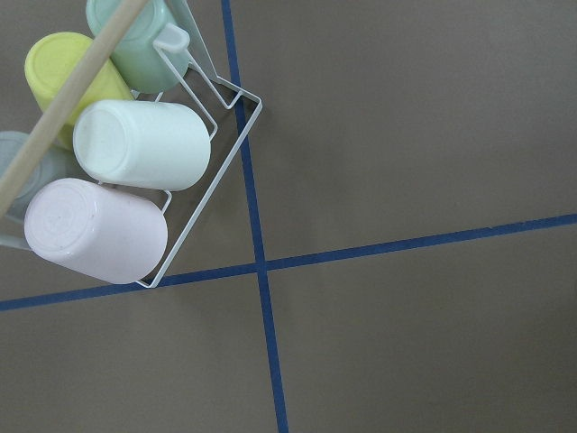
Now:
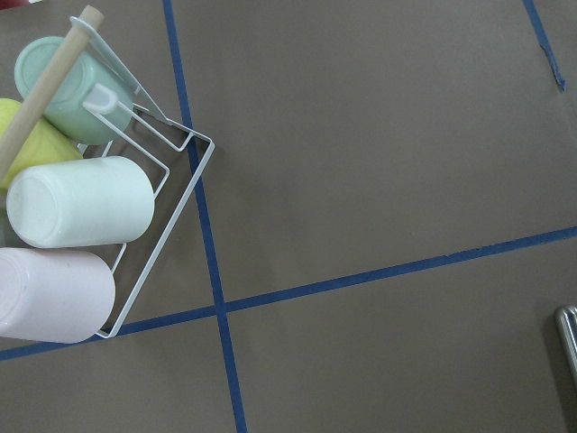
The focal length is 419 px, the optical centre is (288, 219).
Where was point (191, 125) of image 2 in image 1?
[240, 84]
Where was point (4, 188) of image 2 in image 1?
[70, 124]
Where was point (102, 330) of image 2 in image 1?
[143, 281]
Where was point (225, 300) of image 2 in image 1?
[266, 259]
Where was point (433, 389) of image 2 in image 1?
[469, 357]
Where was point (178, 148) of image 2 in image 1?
[228, 105]
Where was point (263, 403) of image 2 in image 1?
[300, 361]
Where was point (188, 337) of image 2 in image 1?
[228, 292]
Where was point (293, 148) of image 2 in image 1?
[341, 113]
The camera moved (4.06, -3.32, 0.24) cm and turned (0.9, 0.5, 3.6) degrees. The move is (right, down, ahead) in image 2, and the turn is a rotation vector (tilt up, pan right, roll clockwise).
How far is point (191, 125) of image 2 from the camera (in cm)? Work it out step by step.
Match in image 1: (240, 84)
Lens distortion: small
Corrected for the turn = (240, 84) rotated by (-0.9, -0.5, -3.6) degrees = (228, 94)
Disparity in x = 228 - 191 = 37 px
Pixels from centre = 228 - 288 = -60 px
Depth = (focal length · move right - pixels from centre · move ahead) / disparity = (419 · 4.06 - (-60) · 0.24) / 37 = (1701.14 - (-14.4)) / 37 = 1715.54 / 37 = 46.4 cm
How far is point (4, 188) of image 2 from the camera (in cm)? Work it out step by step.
Match in image 1: (70, 124)
Lens distortion: small
Corrected for the turn = (70, 124) rotated by (-0.9, -0.5, -3.6) degrees = (61, 144)
Disparity in x = 61 - 4 = 57 px
Pixels from centre = 61 - 288 = -227 px
Depth = (focal length · move right - pixels from centre · move ahead) / disparity = (419 · 4.06 - (-227) · 0.24) / 57 = (1701.14 - (-54.48)) / 57 = 1755.62 / 57 = 30.8 cm
